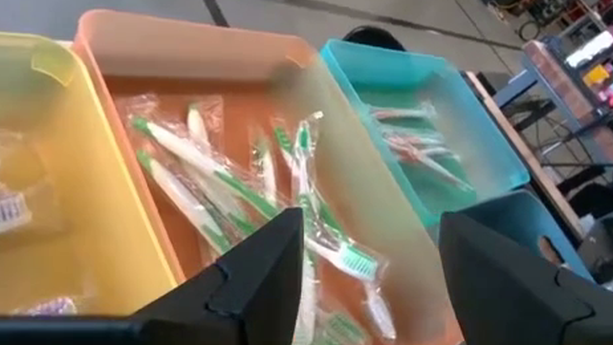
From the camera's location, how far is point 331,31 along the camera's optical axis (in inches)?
100.32

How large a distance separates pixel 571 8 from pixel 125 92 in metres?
6.150

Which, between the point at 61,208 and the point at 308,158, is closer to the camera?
the point at 61,208

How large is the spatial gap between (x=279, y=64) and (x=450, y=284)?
0.300 metres

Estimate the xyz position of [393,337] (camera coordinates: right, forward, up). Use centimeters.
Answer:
(6.2, 30.3, -11.6)

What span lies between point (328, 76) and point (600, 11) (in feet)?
19.615

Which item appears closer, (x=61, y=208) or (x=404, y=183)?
(x=61, y=208)

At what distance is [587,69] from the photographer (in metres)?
1.614

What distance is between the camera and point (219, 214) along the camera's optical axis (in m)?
0.268

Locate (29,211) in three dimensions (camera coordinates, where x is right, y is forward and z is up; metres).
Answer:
(-0.133, 0.214, -0.019)

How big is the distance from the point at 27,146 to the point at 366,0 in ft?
10.734

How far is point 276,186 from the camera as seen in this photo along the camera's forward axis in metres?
0.321

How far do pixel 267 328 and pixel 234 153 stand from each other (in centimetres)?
25.5

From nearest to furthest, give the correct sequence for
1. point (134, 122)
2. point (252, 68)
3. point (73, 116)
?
1. point (73, 116)
2. point (134, 122)
3. point (252, 68)

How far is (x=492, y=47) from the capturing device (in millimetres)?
4516

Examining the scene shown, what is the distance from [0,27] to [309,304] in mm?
1403

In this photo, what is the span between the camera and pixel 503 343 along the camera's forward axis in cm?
7.1

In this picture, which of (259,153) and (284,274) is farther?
(259,153)

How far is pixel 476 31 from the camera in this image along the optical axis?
4.675m

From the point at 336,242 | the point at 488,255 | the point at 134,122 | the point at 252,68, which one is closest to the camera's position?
the point at 488,255

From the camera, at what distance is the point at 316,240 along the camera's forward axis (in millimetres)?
292

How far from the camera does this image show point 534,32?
536.1cm

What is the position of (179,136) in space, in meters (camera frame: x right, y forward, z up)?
(-0.080, 0.277, 0.023)
